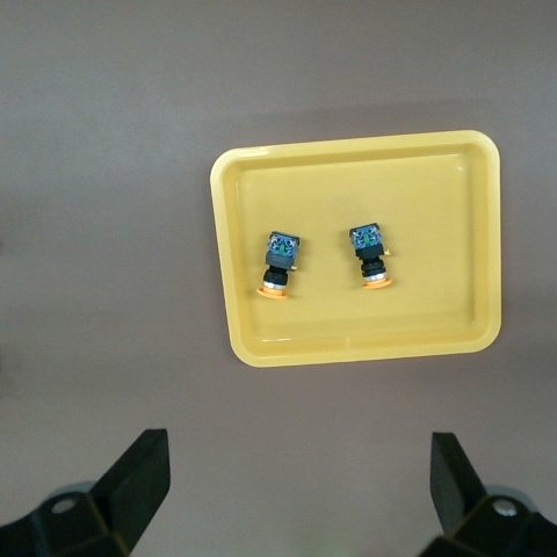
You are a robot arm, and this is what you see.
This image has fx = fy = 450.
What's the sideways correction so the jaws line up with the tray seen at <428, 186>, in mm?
128mm right, more or less.

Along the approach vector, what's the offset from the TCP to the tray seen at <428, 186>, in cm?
About 39.6cm.

